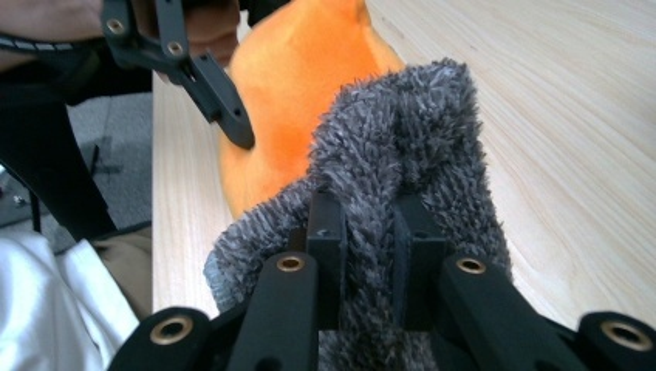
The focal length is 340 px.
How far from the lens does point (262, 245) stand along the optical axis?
0.084 m

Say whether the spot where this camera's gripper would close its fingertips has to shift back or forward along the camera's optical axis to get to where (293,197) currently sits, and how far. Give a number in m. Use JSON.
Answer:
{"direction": "back", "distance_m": 0.022}

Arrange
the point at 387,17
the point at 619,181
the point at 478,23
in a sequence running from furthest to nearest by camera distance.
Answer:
the point at 387,17 > the point at 478,23 > the point at 619,181

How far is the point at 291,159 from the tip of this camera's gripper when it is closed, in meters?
0.028

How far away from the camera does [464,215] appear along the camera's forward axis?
90mm

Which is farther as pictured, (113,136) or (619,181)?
(113,136)

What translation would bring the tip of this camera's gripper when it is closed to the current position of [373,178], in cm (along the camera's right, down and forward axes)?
(0.2, -0.8, -3.1)

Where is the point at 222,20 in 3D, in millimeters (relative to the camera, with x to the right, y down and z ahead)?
(-59, -92, 187)

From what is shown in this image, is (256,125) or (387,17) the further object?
(387,17)

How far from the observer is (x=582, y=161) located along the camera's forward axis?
0.254m

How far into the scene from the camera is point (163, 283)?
221mm

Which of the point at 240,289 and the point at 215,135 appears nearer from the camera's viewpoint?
the point at 240,289

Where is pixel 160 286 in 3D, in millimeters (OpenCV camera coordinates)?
(-110, 67, 220)

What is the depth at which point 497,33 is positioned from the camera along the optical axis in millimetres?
382

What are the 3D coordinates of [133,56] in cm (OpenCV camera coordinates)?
(-7.6, -5.1, 13.1)

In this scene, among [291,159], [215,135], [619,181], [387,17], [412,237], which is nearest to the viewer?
[412,237]

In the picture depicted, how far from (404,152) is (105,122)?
174.5 centimetres

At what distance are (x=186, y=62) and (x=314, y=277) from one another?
0.358ft

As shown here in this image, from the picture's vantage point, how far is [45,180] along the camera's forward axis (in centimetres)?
41.6

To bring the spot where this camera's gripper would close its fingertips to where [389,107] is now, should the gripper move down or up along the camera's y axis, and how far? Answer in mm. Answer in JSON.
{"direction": "up", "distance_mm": 24}

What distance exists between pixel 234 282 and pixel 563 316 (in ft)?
0.632

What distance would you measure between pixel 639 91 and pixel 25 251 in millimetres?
564

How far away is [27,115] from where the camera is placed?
34.8 cm

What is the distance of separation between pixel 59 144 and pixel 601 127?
1.813 ft

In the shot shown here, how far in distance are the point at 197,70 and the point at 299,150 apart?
0.052 meters

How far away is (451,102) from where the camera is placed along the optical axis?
7.5 centimetres

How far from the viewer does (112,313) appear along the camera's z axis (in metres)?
0.284
